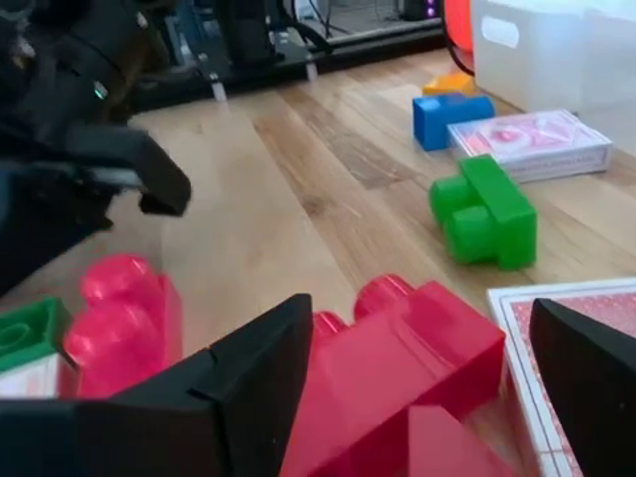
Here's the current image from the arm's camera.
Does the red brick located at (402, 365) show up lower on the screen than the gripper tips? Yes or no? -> yes
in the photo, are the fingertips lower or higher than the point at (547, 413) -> higher
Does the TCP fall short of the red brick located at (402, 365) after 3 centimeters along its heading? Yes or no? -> no
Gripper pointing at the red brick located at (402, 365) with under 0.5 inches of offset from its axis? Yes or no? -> no
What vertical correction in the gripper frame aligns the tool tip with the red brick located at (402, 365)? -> 2.9 centimeters down
